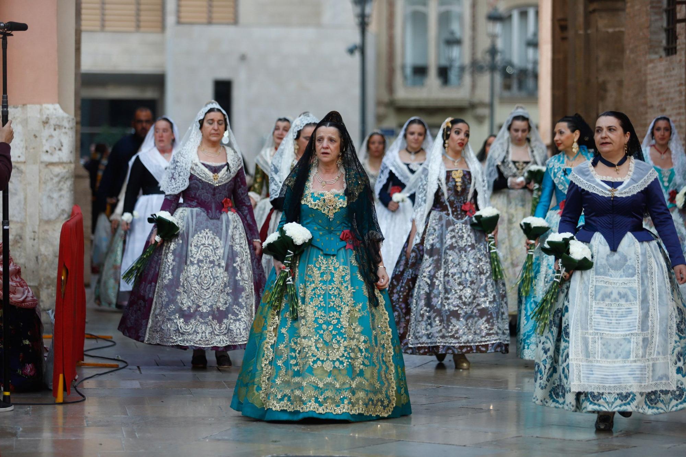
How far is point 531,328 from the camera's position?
15.5 metres

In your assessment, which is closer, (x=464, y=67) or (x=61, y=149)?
(x=61, y=149)

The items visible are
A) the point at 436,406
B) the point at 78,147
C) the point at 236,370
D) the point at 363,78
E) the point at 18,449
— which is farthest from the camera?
the point at 363,78

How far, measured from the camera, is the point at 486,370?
1556 cm

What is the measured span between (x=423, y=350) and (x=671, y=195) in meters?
4.06

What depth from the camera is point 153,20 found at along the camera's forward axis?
5424 centimetres

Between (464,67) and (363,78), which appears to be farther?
(464,67)

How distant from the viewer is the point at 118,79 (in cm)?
5566

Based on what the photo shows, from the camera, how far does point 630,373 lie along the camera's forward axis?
10720 mm

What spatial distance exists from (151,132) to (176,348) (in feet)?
13.8

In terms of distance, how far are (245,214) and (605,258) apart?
512 cm

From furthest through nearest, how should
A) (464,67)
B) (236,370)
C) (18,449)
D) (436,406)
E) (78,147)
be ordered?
(464,67) > (78,147) > (236,370) > (436,406) > (18,449)

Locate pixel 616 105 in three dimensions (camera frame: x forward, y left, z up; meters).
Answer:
(27.23, -3.93, 1.77)

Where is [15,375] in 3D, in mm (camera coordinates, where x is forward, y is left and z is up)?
(12802, 2213, -993)

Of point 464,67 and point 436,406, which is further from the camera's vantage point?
point 464,67

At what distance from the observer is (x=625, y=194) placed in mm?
11094

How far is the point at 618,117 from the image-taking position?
11290 mm

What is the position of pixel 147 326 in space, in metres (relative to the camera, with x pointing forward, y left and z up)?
(14.94, 1.54, -0.77)

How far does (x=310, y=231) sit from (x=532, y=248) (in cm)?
410

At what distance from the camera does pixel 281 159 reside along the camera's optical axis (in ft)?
57.5

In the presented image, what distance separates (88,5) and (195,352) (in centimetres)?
3967

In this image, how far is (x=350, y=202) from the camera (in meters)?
11.8

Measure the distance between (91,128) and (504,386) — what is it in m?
45.9
